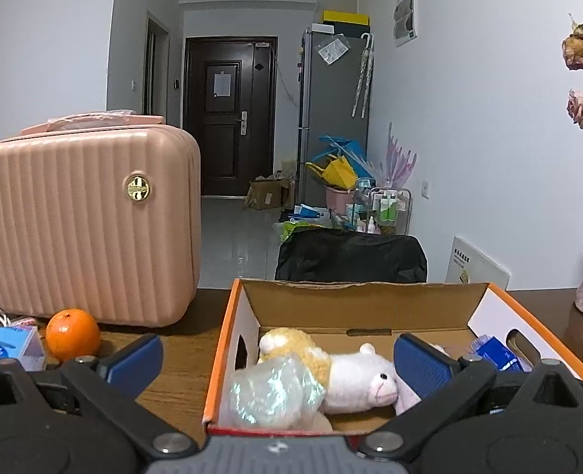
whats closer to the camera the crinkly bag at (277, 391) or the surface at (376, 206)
the crinkly bag at (277, 391)

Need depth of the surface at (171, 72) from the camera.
approx. 3.74 metres

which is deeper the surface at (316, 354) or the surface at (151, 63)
the surface at (151, 63)

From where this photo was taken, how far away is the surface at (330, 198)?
approx. 2.74 metres

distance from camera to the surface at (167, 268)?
approx. 0.37 metres

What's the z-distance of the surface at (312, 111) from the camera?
approx. 2.78 metres

